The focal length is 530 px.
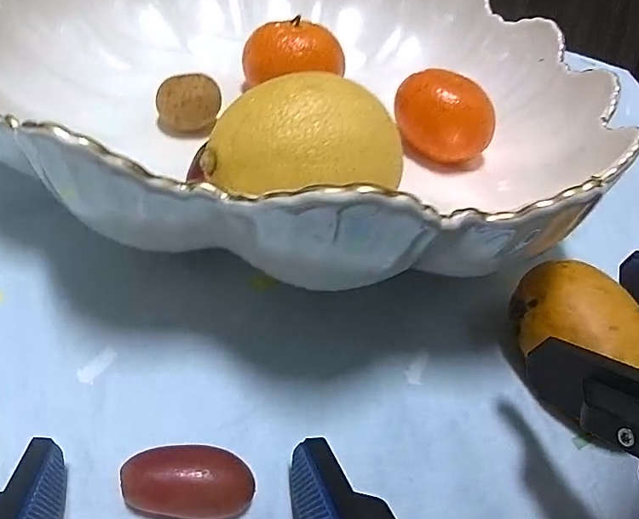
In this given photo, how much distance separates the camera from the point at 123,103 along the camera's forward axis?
0.223 m

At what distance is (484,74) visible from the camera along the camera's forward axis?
0.877 feet

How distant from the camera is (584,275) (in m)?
0.154

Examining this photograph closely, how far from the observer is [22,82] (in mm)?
175

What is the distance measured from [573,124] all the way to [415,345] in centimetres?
12.7

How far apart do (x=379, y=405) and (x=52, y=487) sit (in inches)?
3.53

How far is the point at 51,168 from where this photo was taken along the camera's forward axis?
0.101 metres

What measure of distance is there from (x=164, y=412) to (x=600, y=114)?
200 mm

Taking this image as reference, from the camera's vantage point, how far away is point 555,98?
0.227m

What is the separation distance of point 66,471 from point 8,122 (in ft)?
0.291

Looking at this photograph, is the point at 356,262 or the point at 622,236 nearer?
the point at 356,262

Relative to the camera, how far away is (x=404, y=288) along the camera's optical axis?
0.587 ft

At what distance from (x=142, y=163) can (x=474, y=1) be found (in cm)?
21.8

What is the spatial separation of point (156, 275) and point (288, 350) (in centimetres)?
4.8

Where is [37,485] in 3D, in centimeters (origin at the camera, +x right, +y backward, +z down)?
(-5.4, -8.5, 4.5)

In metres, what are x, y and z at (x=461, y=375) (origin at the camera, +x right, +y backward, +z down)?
(0.046, -0.158, 0.035)

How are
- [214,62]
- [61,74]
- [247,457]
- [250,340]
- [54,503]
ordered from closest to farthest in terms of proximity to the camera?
1. [54,503]
2. [247,457]
3. [250,340]
4. [61,74]
5. [214,62]

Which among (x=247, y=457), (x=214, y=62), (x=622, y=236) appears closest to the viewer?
(x=247, y=457)

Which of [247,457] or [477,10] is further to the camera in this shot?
[477,10]

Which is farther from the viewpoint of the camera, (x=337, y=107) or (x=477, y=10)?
(x=477, y=10)

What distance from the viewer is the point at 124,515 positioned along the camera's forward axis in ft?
0.344

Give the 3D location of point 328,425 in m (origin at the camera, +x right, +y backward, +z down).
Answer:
(0.004, -0.136, 0.044)

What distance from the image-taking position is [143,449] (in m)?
0.118
